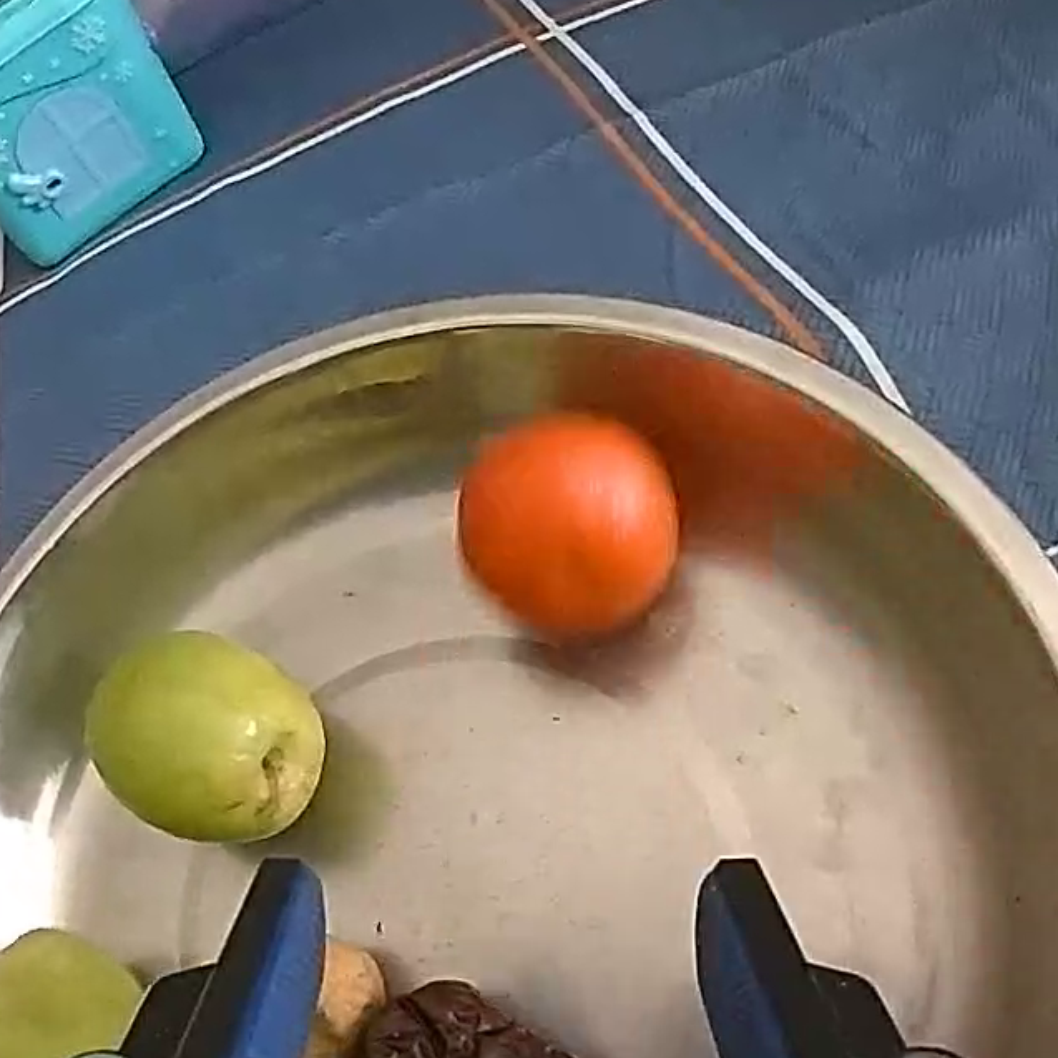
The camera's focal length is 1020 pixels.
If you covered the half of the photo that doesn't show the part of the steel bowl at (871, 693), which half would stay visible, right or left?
right

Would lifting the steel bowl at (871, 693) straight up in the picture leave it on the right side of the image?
yes

